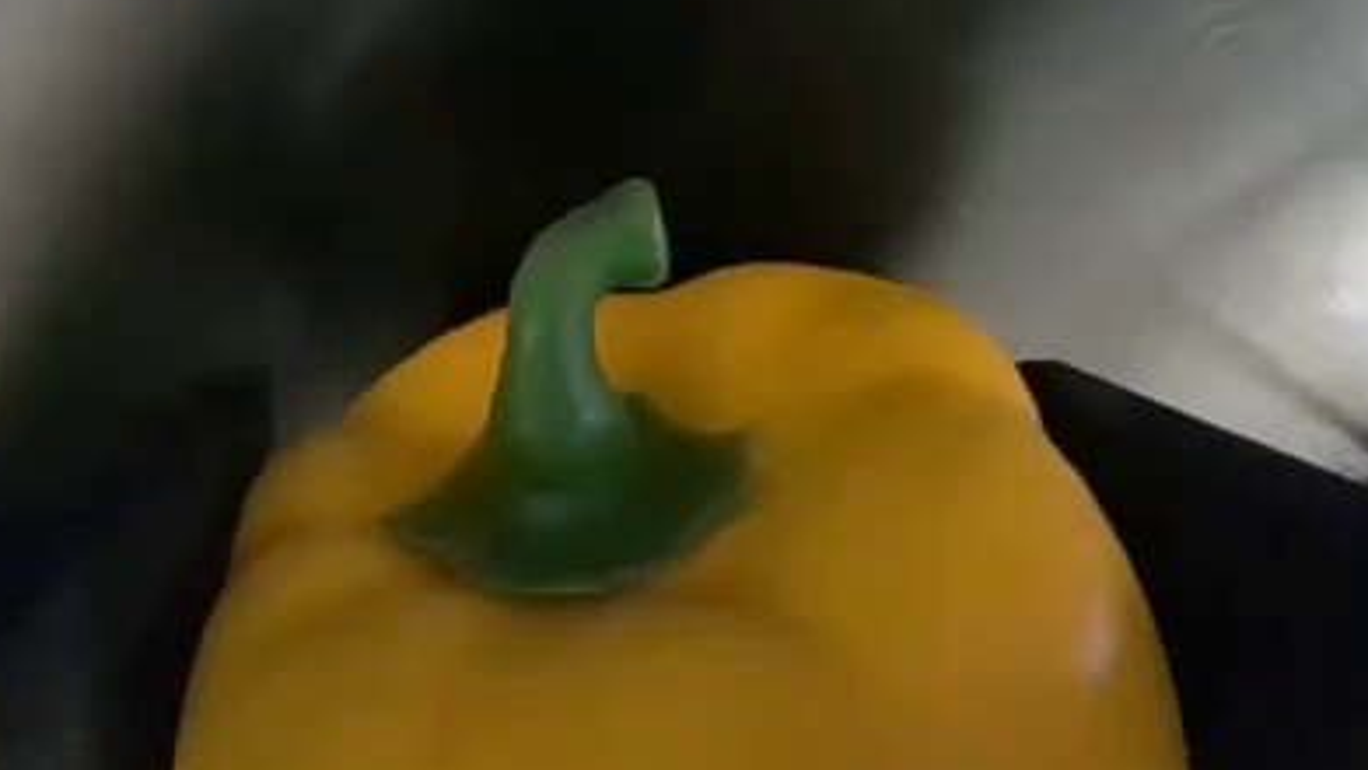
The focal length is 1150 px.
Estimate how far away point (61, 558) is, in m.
0.07
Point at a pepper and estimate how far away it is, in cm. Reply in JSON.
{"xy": [711, 621], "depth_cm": 7.0}
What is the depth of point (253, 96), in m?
0.11
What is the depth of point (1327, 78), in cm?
10.8
